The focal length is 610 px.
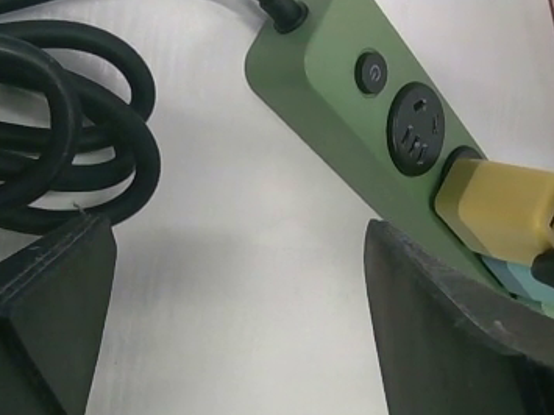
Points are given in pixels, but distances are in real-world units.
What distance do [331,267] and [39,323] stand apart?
167 millimetres

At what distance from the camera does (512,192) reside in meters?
0.228

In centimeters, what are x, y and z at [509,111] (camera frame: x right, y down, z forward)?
(13.2, -5.5, 34.8)

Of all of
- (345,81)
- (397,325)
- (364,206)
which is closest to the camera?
(397,325)

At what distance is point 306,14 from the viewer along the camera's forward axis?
20.2cm

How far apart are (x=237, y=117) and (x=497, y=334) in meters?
0.147

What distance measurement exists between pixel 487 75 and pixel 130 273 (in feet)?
0.752

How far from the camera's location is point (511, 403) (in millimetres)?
64

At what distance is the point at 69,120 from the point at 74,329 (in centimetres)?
4.4

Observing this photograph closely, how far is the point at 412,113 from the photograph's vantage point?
0.232 m

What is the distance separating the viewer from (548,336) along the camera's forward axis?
3.17 inches

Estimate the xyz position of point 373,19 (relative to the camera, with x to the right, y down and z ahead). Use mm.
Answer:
(34, -67, 214)

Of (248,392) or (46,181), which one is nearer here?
(46,181)

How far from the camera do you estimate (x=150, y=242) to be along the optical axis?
7.65 inches

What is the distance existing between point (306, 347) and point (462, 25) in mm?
179

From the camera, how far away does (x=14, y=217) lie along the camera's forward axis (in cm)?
14.7

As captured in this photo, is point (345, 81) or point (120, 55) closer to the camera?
point (120, 55)

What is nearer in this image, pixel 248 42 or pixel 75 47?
pixel 75 47

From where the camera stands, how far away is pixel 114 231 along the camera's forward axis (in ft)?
0.606

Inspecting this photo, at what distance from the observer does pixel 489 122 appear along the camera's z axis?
1.095 ft

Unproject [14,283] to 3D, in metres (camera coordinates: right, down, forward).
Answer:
(-0.042, 0.012, 0.097)

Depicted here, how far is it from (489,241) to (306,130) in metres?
0.086

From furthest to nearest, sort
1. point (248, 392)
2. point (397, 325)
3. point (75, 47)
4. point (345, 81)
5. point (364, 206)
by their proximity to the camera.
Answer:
point (364, 206)
point (248, 392)
point (345, 81)
point (75, 47)
point (397, 325)
